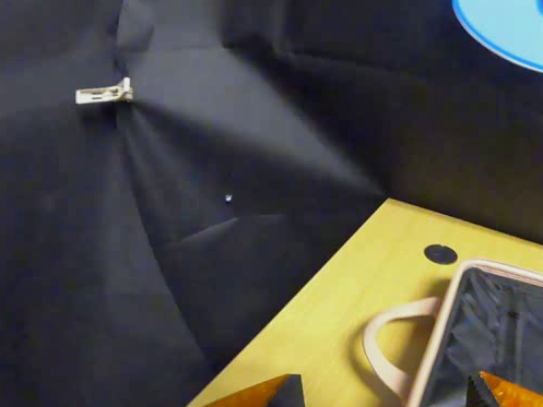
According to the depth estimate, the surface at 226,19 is 49cm from the camera.
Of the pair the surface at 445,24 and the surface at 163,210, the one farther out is the surface at 163,210.
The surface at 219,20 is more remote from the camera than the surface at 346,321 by 10cm.
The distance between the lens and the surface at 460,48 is 35cm.
